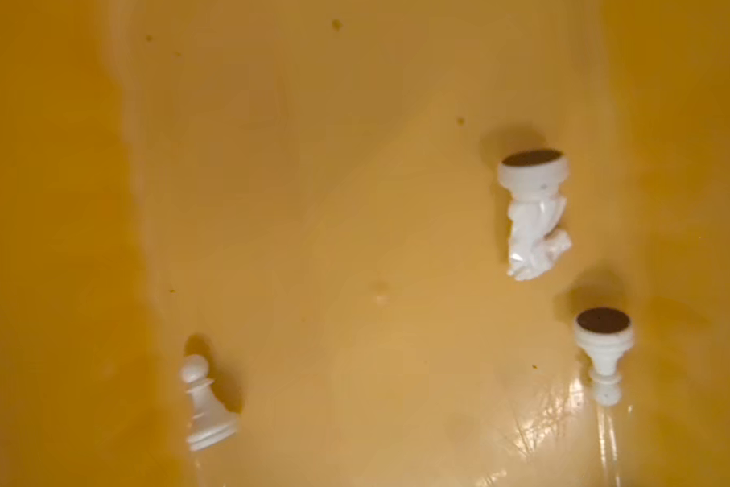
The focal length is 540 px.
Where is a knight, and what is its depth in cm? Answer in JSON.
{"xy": [533, 213], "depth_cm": 14.2}
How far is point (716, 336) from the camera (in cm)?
12.1
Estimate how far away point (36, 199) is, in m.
0.128
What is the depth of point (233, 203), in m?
0.161
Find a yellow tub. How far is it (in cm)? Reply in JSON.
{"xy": [6, 139], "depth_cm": 12.1}
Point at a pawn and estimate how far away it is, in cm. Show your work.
Position in the image: (604, 352)
Edge pixels: (598, 307), (619, 399)
Span in the image = sqrt((619 - 598)^2 + (399 - 307)^2) = 94 px
True span: about 2.5 cm
Distance = focal length * true span / span in the image = 540 * 2.5 / 94 = 14.4 cm
